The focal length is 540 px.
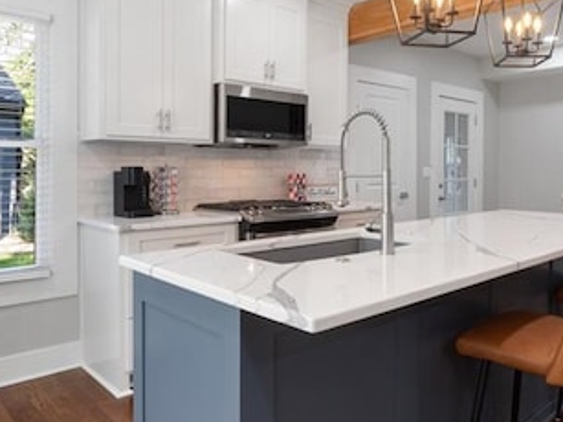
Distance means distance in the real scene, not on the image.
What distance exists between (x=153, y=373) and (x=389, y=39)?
161 inches

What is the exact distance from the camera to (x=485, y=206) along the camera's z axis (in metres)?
6.44

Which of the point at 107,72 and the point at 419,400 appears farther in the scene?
the point at 107,72

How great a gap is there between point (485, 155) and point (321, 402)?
5479 millimetres

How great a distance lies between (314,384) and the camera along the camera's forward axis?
1.56 meters

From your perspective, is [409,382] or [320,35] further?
[320,35]

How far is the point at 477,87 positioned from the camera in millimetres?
6150

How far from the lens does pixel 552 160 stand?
5990mm

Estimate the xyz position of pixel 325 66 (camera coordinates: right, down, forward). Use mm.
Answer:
(371, -1171, 4263)

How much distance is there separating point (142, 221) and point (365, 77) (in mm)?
2713

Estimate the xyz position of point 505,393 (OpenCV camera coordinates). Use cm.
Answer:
(96, 78, 227)

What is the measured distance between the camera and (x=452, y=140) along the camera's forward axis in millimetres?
5884

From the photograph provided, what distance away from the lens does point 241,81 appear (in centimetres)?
370

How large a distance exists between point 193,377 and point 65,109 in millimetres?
2297

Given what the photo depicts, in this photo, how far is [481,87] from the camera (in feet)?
20.4

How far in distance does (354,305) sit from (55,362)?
109 inches

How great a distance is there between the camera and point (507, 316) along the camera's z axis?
196cm

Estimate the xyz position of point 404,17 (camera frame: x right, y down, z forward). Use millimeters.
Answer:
(914, -1430, 3776)

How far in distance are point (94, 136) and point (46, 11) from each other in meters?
0.78

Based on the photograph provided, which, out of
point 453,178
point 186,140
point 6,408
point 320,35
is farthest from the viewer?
point 453,178

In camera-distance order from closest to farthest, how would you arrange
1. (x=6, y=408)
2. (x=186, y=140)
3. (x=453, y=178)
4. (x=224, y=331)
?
(x=224, y=331)
(x=6, y=408)
(x=186, y=140)
(x=453, y=178)

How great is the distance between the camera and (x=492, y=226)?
248 centimetres

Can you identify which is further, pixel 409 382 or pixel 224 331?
pixel 409 382
